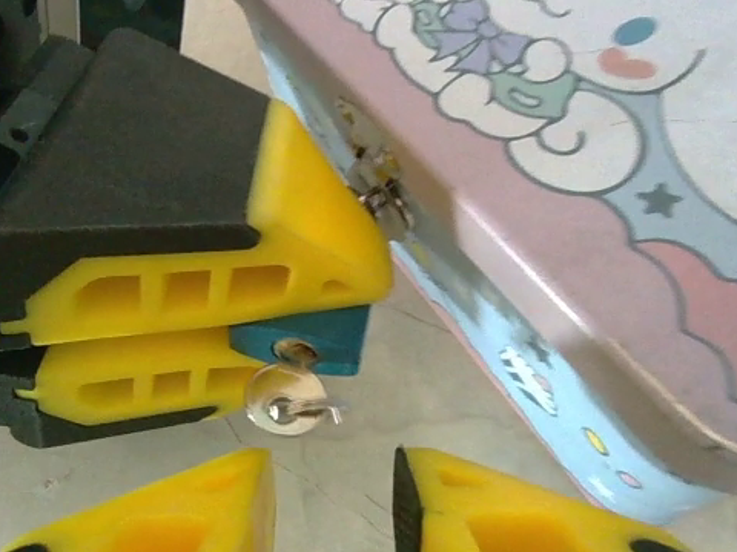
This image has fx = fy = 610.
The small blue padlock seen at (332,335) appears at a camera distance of 10.7 cm.
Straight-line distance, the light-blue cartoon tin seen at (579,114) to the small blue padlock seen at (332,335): 5.6 cm.
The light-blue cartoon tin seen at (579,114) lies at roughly 10.0 cm from the camera.
